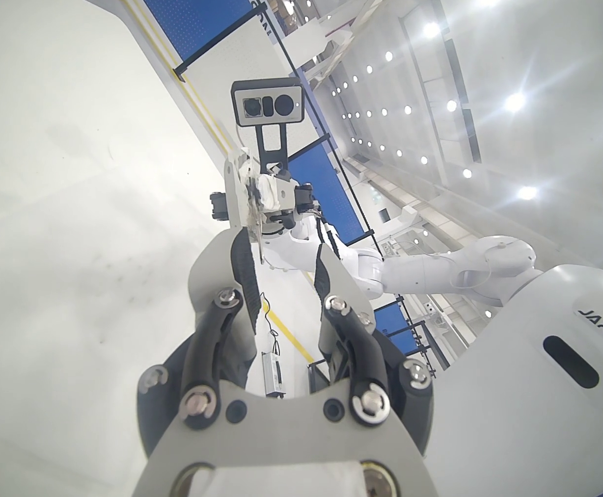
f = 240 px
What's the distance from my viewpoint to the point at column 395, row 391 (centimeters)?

7.2 cm

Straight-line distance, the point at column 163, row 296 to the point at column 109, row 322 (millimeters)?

76 mm

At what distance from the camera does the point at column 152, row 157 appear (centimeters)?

38.4 cm

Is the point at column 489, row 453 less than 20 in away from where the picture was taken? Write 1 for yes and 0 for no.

1

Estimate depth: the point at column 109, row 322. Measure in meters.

0.210 m

